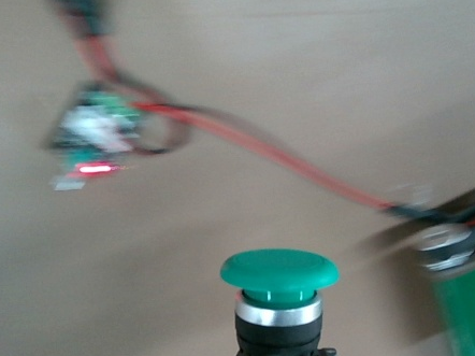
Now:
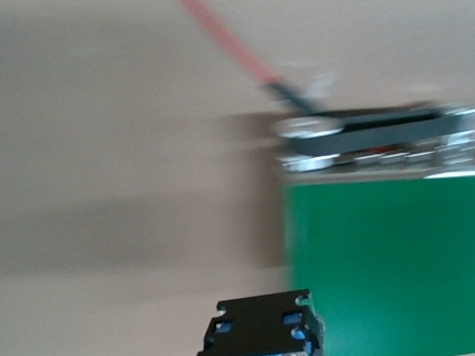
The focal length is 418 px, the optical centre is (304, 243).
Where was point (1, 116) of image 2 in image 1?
[212, 301]
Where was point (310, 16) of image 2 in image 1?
[401, 151]
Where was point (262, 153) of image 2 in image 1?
[396, 257]
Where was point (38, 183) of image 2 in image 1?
hidden
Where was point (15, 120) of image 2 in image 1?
[221, 300]
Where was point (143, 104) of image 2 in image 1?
hidden
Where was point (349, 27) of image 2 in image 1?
[431, 146]
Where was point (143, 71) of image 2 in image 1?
[297, 234]
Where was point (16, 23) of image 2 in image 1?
[213, 237]
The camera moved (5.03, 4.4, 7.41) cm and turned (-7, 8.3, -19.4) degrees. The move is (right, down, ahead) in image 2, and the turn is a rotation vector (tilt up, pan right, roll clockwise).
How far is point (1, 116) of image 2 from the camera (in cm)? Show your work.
Match in image 1: (212, 301)
Lens distortion: small
Without the rotation = (212, 301) rotated by (7, -8.3, 19.4) degrees = (141, 206)
Parallax in x = 141 - 1 = 140 px
Pixels from centre = 141 - 304 = -163 px
Depth = (focal length * move right - pixels from centre * move ahead) / parallax = (418 * 5.03 - (-163) * 7.41) / 140 = (2102.54 - (-1207.83)) / 140 = 3310.37 / 140 = 23.6 cm
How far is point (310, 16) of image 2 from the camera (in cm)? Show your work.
Match in image 1: (401, 151)
Lens distortion: small
Without the rotation = (401, 151) rotated by (7, -8.3, 19.4) degrees = (375, 128)
Parallax in y = 128 - 16 = 112 px
Pixels from centre = 128 - 243 = -115 px
Depth = (focal length * move down - pixels from centre * move ahead) / parallax = (418 * 4.4 - (-115) * 7.41) / 112 = (1839.2 - (-852.15)) / 112 = 2691.35 / 112 = 24.0 cm
